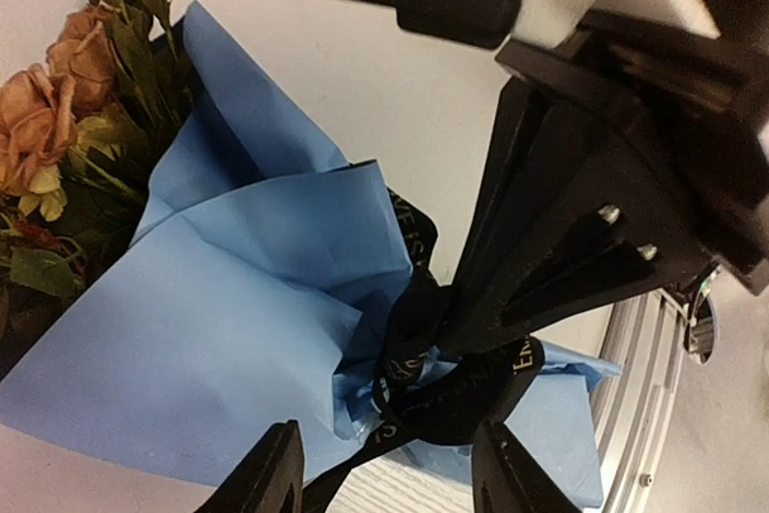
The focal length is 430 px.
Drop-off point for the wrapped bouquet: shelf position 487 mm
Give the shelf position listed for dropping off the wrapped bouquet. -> The shelf position listed for the wrapped bouquet is 487 mm.
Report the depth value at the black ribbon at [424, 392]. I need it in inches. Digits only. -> 6.6
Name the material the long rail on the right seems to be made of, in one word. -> Metal
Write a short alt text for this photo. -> Black robot grippers work at a dark ribbon tied around blue wrapping paper, with peach-coloured flowers at the upper left.
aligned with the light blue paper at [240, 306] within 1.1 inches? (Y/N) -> N
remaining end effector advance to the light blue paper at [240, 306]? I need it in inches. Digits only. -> 2.1
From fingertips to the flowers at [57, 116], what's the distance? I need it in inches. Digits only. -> 7.9
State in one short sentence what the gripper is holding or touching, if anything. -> The gripper at the bottom edge has nothing clearly held between its open fingers, though the black ribbon passes close to them.
